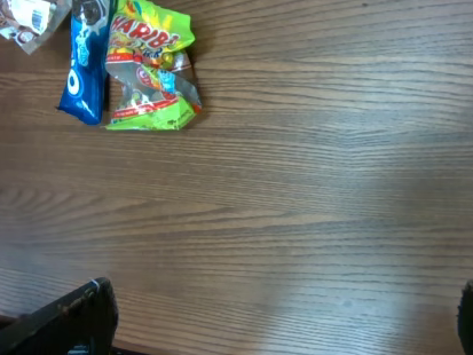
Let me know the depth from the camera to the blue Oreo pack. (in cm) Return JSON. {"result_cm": 43.4}
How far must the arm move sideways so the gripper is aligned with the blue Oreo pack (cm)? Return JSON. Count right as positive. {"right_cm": -23.0}
